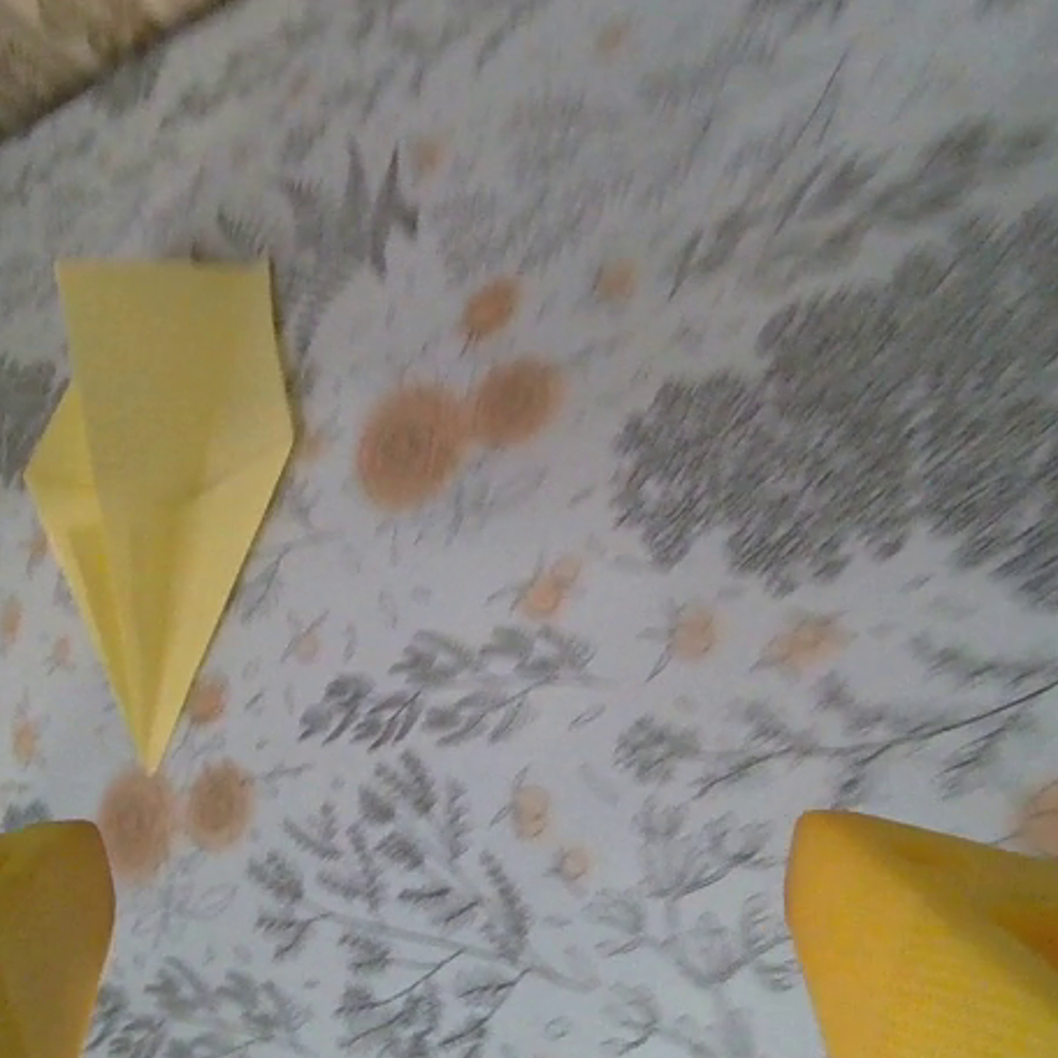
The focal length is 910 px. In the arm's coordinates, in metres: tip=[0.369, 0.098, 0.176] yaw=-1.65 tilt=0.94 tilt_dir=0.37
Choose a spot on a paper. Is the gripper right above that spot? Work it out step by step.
Paper: pixel (161, 458)
Going straight down, the gripper lands at: (781, 865)
Error right in the picture ≈ -0.200 m
Error up in the picture ≈ 0.150 m
Picture right, in the arm's axes = (cos(yaw), sin(yaw)) = (cos(-1.65), sin(-1.65)) = (-0.079, -0.997)
Picture up, in the arm's axes = (-sin(yaw), cos(yaw)) = (0.997, -0.079)
Move = error right · picture right + error up · picture up = -0.200 · (-0.079, -0.997) + 0.150 · (0.997, -0.079) = (0.165, 0.188) m
Goal = tip + move = (0.369, 0.098) + (0.165, 0.188) = (0.534, 0.286) m
Distance to move = √(0.165² + 0.188²) = 0.250 m
Lined up (within 0.02 m)? 0.250 ≥ 0.02, so no
